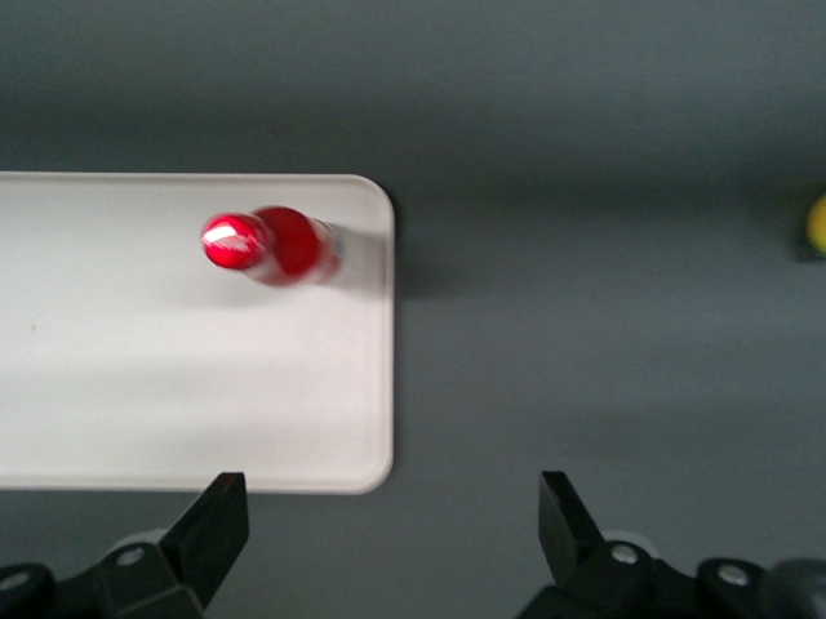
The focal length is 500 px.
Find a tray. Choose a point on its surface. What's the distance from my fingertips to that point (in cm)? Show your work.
Where the fingertips would meet: pixel (388, 480), depth ≈ 15.5 cm
Tray: pixel (156, 388), depth ≈ 42.3 cm
Ahead = object depth − fingertip depth = 42.3 − 15.5 = 26.8 cm
Right of the fingertips ≈ -21.5 cm
Down from the fingertips ≈ 1.4 cm
Straight-line distance = √(ahead² + right² + down²) = √(26.8² + (-21.5)² + 1.4²) = 34.4 cm
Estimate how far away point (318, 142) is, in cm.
40.9
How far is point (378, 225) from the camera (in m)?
0.41
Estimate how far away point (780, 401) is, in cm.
43.3
